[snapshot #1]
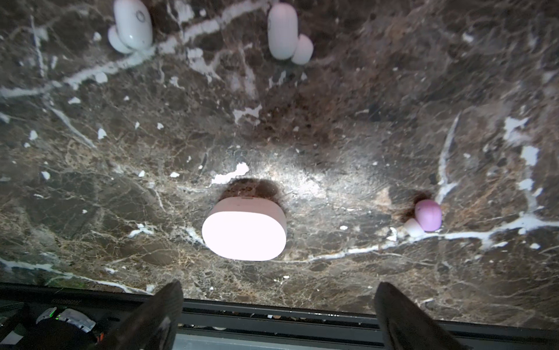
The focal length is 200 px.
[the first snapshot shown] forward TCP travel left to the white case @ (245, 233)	0.04 meters
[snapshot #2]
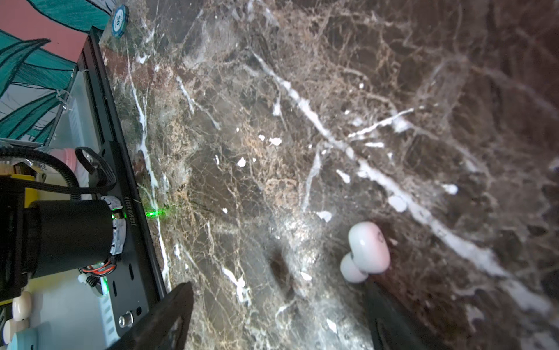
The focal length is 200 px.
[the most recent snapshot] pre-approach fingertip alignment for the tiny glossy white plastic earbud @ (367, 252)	Right by 0.04 meters, up by 0.02 meters
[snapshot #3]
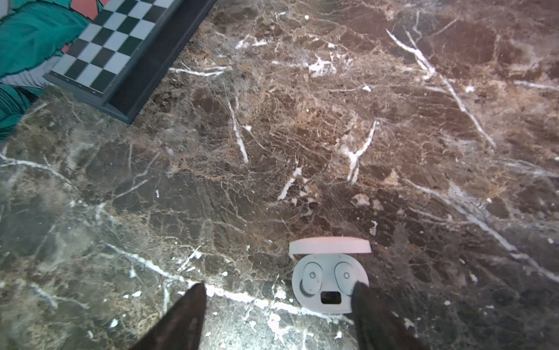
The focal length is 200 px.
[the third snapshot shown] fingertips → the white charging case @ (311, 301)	0.08 meters
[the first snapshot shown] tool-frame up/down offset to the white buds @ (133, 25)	Up by 0.11 meters
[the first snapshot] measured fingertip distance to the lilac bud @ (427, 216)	0.11 meters
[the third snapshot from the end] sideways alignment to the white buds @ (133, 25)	Left by 0.07 meters
